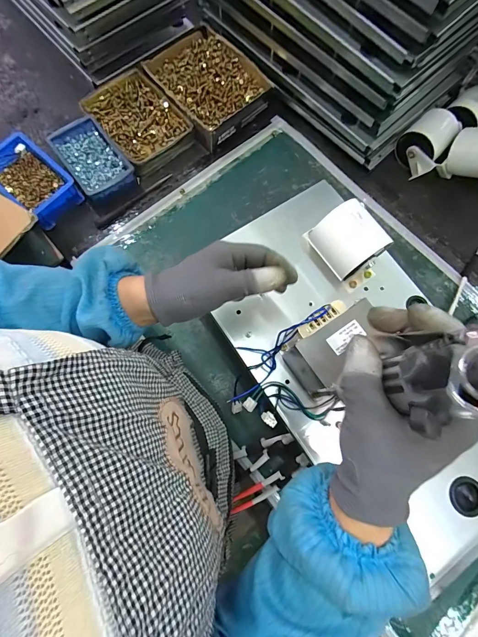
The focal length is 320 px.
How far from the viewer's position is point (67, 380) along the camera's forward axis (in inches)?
7.84

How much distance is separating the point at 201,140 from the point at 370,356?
571mm

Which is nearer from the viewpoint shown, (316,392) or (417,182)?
(316,392)

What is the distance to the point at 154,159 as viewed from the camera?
579mm

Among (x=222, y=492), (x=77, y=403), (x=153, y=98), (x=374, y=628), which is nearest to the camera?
(x=77, y=403)

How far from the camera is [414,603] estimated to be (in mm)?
201

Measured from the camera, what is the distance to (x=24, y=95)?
62.4 cm

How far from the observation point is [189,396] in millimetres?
394

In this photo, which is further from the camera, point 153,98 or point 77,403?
point 153,98

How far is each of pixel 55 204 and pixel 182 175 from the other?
0.230m

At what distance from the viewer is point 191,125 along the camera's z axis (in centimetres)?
59.4

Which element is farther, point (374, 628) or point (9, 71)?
point (9, 71)

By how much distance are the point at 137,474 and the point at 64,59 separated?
808 millimetres

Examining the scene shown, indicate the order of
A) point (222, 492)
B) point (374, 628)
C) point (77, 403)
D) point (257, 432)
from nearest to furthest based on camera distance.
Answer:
point (77, 403) → point (374, 628) → point (222, 492) → point (257, 432)

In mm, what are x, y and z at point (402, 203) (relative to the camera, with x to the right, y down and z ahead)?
(327, -231, 635)

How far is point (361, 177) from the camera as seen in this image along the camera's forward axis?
2.117 feet

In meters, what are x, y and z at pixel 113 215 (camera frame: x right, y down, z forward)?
(-0.227, -0.187, 0.575)

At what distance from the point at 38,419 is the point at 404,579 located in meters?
0.253

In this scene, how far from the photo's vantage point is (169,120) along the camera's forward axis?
1.974 feet

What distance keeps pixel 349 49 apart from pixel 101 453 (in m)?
0.649

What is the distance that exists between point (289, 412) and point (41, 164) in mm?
592

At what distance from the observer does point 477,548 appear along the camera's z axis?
0.362 metres

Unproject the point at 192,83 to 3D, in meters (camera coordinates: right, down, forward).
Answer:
(-0.090, -0.461, 0.622)
